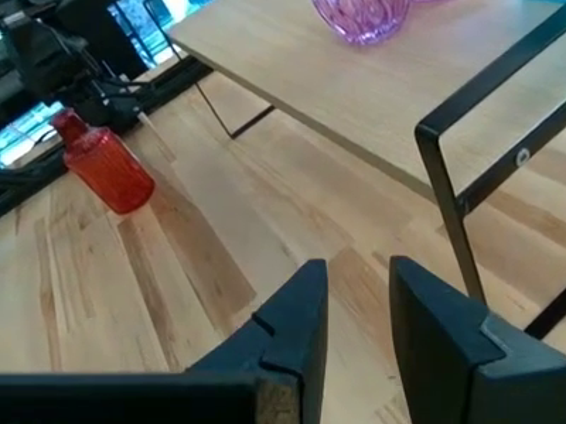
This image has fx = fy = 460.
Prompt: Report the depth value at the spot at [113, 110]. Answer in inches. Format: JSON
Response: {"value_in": 27.6}

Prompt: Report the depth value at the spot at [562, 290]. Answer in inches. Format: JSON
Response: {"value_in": 10.6}

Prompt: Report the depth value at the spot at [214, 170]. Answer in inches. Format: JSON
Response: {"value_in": 21.1}

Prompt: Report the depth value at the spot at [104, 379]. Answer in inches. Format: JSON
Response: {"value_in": 1.4}

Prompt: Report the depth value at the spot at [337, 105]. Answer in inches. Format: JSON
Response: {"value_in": 9.6}

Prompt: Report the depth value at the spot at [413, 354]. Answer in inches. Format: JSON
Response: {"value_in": 3.3}

